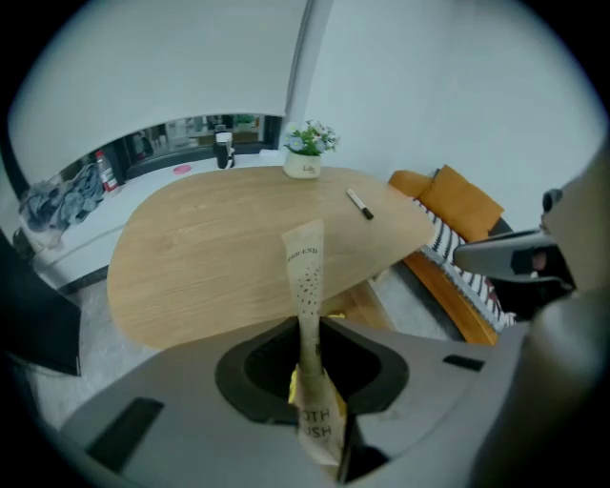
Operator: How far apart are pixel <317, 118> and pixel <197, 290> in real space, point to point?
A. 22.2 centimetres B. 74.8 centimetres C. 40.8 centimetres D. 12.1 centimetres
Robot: B. 74.8 centimetres
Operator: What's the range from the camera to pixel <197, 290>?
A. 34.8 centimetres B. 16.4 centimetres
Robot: B. 16.4 centimetres
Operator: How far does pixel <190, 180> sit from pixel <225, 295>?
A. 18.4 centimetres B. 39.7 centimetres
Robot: B. 39.7 centimetres
